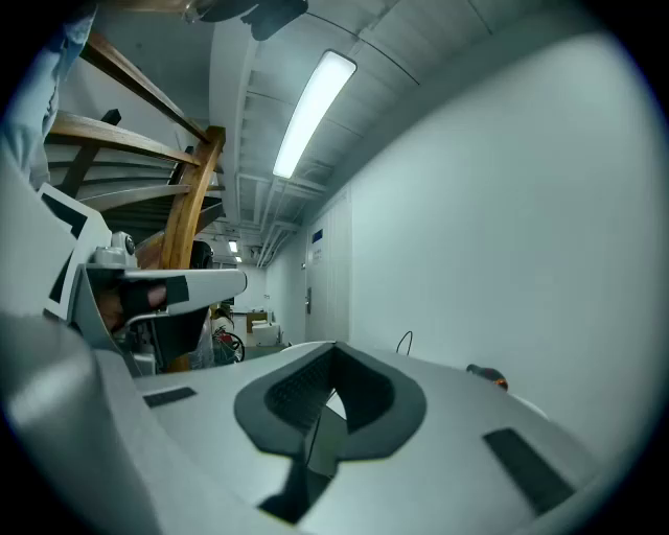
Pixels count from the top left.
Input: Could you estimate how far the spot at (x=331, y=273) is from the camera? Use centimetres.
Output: About 145.6 centimetres.
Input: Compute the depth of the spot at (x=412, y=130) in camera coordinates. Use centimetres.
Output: About 75.1 centimetres.
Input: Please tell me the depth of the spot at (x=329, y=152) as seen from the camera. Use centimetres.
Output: About 136.1 centimetres.
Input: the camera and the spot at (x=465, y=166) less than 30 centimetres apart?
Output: No.
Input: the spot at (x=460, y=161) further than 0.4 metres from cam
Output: Yes.
